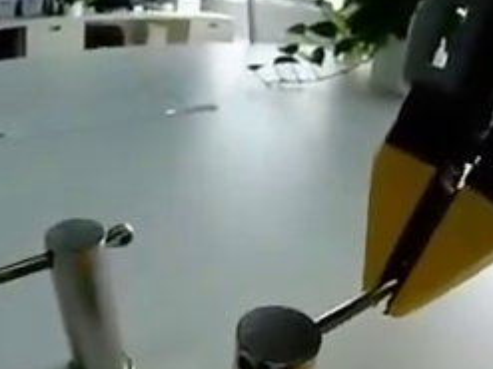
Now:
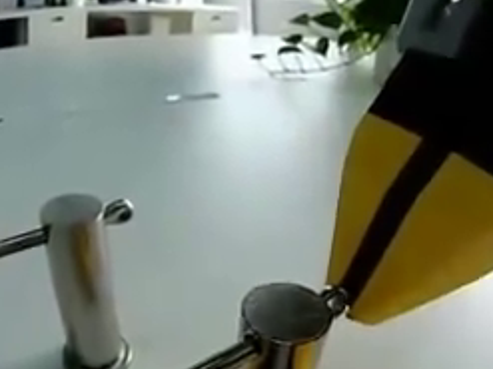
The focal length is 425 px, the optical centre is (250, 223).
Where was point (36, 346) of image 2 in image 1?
[43, 362]
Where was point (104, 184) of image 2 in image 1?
[106, 200]
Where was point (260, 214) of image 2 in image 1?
[258, 228]
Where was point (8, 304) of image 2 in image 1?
[15, 321]
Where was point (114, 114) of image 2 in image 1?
[113, 128]
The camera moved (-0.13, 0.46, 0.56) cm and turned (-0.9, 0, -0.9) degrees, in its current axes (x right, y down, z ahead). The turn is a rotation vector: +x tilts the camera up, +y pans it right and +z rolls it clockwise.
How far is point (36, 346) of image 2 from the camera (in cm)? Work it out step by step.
Same point in image 1: (43, 362)
Lens distortion: too large to triangulate
Depth by eye: about 14.5 cm
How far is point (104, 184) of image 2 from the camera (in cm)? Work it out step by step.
Same point in image 1: (106, 200)
Lens distortion: too large to triangulate
Depth by eye: about 26.3 cm
